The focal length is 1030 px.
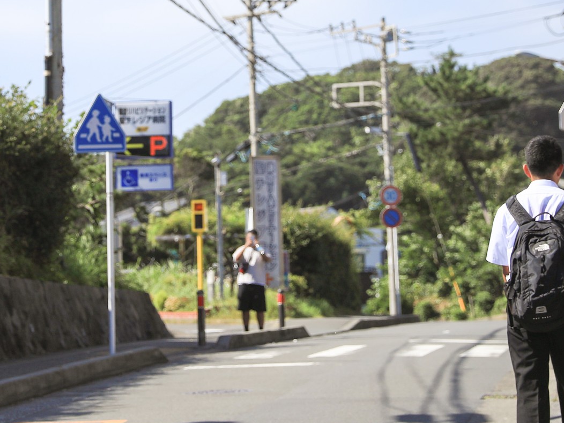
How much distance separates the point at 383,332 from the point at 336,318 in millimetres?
6070

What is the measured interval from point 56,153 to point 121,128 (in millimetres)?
3064

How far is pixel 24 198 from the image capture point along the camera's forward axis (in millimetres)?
15056

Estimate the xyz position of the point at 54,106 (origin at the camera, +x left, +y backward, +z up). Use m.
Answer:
(3.53, -16.20, 1.64)

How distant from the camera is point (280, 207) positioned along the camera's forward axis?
28.5 meters

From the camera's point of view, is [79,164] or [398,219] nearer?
[79,164]

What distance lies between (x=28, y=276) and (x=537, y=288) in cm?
1163

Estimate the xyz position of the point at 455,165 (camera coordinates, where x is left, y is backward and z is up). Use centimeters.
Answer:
(-789, -4652, 207)

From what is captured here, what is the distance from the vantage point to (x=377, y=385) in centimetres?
1006

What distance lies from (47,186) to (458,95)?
36.7 m

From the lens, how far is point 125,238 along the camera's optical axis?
43823mm

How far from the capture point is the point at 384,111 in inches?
1508

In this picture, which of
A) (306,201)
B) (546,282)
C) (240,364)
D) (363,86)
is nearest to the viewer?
(546,282)

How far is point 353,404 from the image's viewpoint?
8.78m

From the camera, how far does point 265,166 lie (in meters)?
28.3

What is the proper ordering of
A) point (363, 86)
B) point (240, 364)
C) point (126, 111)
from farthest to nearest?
point (363, 86)
point (126, 111)
point (240, 364)

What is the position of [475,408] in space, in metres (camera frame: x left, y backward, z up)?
(-1.64, -8.68, -1.68)

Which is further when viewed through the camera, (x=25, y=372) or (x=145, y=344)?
(x=145, y=344)

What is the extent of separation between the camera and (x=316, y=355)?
13540 millimetres

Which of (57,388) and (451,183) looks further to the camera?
(451,183)

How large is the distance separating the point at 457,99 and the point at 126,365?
39709 millimetres

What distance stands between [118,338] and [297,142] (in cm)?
5770

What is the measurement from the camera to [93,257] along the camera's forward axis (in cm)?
1868
